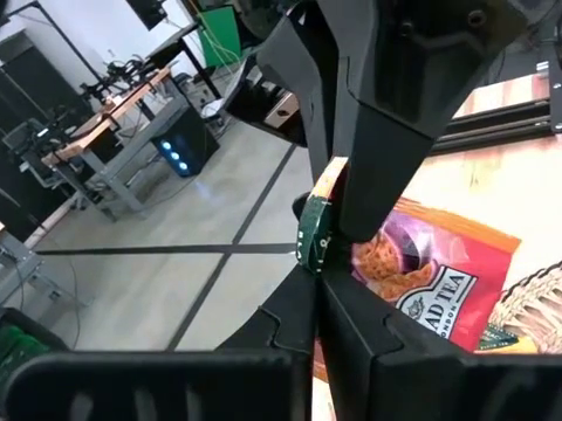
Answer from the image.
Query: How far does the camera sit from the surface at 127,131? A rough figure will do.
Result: About 3.6 m
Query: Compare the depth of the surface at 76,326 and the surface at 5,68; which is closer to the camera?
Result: The surface at 76,326
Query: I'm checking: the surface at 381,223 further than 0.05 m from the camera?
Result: Yes
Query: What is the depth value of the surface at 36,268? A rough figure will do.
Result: About 2.5 m
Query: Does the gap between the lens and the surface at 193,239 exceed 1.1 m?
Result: Yes
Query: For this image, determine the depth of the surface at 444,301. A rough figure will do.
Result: About 0.1 m
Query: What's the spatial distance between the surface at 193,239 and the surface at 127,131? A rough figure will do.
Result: About 1.5 m
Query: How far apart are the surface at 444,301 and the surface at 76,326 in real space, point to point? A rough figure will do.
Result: About 3.0 m
